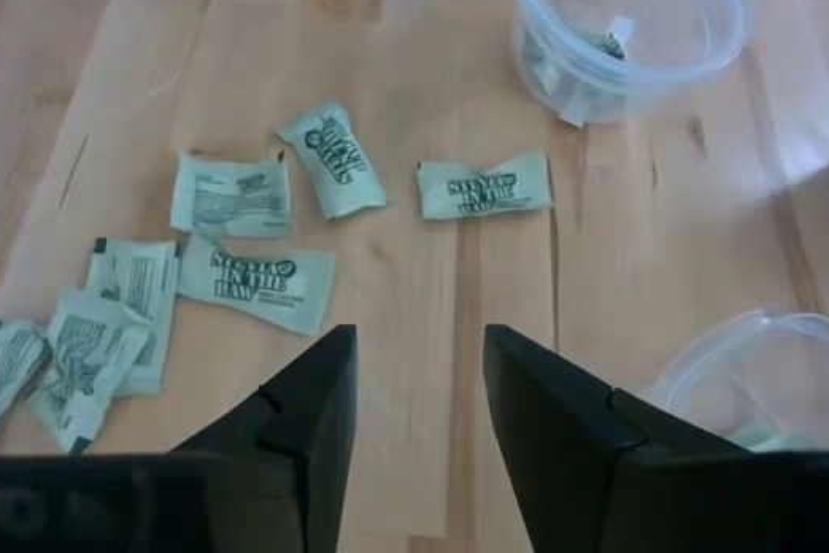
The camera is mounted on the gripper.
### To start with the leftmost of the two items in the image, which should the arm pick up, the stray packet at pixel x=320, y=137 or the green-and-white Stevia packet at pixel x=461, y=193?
The stray packet

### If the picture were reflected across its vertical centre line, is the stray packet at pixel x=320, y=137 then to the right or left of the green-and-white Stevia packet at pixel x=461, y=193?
Right

